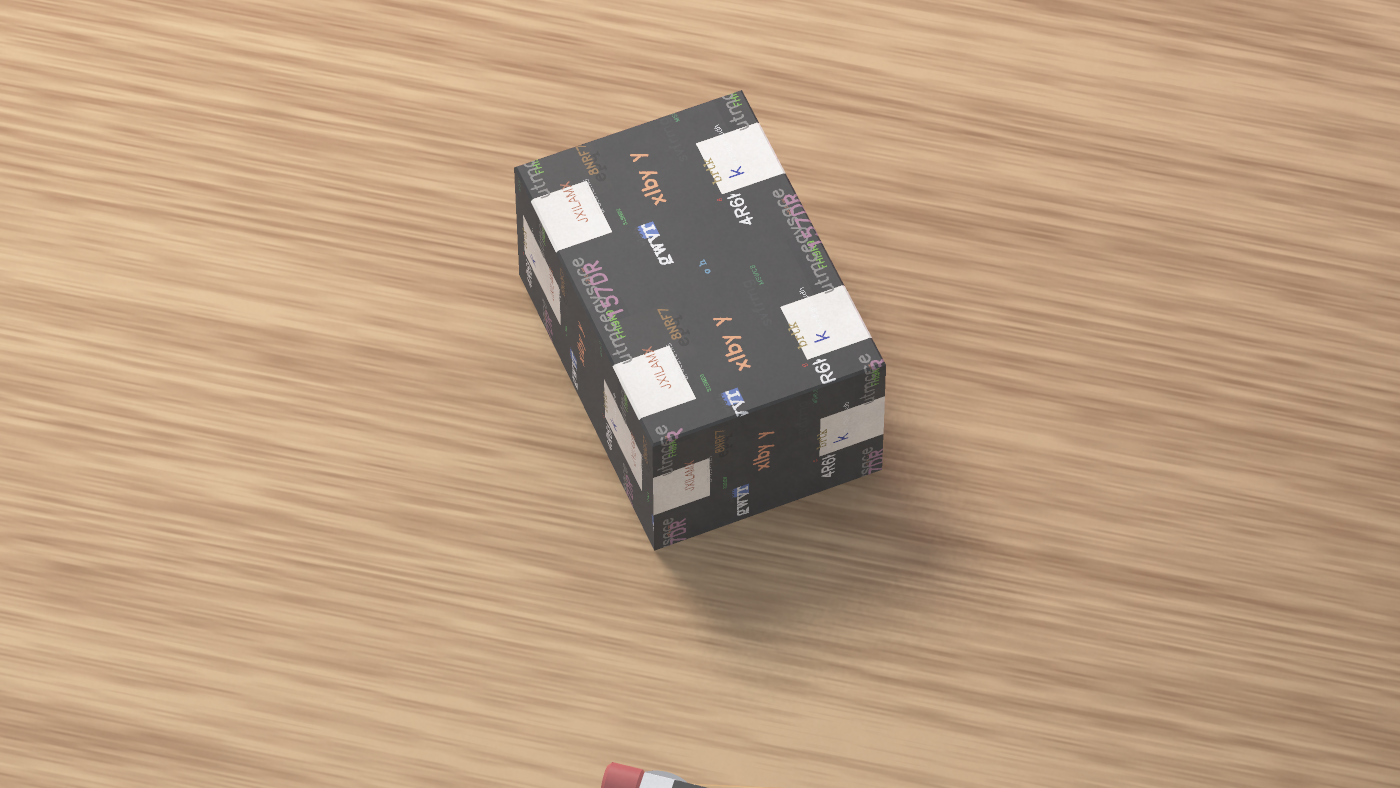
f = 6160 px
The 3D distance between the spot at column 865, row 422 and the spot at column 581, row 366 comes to 0.1 meters.
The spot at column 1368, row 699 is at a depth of 1.9 meters.
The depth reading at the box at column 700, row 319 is 1.9 meters.
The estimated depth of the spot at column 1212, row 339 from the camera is 2.0 meters.
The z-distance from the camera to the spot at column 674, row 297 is 1.9 meters.
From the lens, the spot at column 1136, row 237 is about 2.0 meters away.
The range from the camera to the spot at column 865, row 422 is 2.0 meters.
